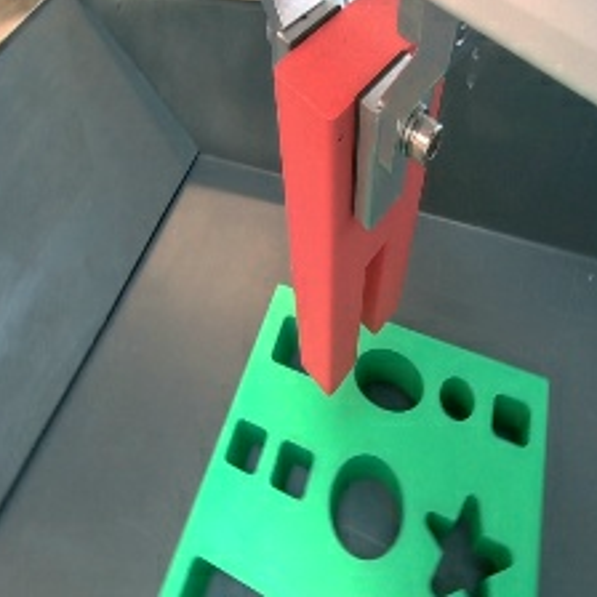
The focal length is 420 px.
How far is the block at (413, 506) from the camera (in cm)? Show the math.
Real span ≈ 23.1 cm
Edges: (218, 439), (538, 550)
Apparent span = √((538 - 218)² + (550 - 439)²) = 339 px
Depth = focal length · real span / apparent span = 420 · 23.1 / 339 = 28.6 cm
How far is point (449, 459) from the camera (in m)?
0.299
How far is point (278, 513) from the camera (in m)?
0.295
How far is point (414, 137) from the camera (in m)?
0.119
